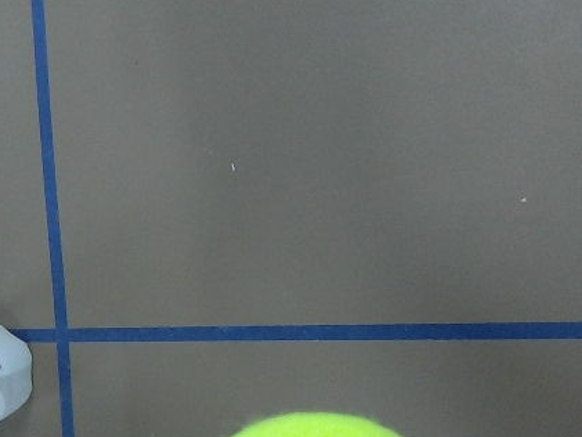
1. distance from camera to the point at (260, 296)? No need to be exact.
416 mm, roughly.
2. Estimate the distance that separates the point at (433, 314) and the point at (279, 138). No need to be exact.
146 mm or so.
3. Depth of the point at (279, 138) from the viewer? No need to be exact.
Roughly 414 mm.
4. Quick check: how far is the point at (260, 296) from the point at (31, 195)? No need to be exact.
It comes to 186 mm.
5. How far does the camera sit from the point at (89, 434)? No need to be exact.
I'd say 444 mm.
